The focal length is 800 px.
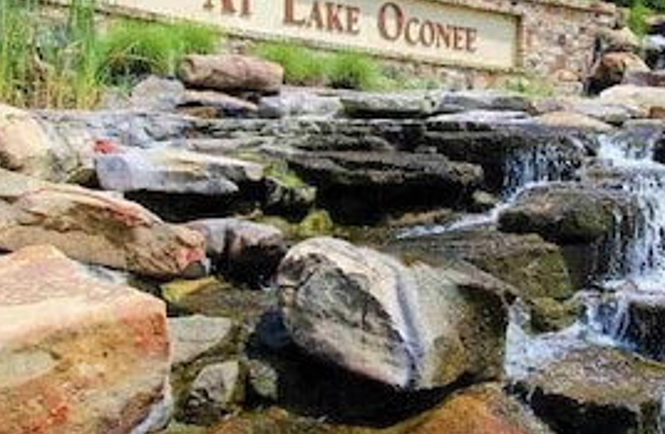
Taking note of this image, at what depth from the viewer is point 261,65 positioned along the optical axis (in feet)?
20.0

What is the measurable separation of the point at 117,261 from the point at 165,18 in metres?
3.97

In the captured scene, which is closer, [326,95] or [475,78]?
[326,95]

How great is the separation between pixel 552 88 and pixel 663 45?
2392 millimetres

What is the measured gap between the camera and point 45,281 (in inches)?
93.8

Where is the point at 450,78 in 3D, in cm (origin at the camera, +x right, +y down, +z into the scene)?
(130, -152, 865)

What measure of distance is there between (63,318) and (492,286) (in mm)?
1573

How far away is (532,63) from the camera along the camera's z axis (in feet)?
31.4

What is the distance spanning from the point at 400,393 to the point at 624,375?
1.06 metres

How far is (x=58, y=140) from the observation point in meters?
3.90

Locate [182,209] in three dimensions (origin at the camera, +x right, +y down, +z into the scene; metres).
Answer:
(-0.66, -0.05, 3.92)

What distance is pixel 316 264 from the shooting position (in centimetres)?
288

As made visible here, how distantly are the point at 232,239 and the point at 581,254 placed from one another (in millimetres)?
1808

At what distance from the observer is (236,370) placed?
2.90 metres

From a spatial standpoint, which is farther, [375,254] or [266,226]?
[266,226]

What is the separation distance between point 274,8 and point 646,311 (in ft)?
15.8

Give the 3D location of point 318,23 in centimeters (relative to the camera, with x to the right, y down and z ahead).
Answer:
(-11, -185, 765)

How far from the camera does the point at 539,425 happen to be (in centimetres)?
284

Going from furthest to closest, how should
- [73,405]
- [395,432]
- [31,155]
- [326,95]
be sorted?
[326,95] > [31,155] > [395,432] > [73,405]

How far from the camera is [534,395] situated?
3063 mm

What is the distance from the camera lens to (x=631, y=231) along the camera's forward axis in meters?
4.28

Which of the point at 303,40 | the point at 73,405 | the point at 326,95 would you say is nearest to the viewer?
the point at 73,405

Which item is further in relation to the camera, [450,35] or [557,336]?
[450,35]
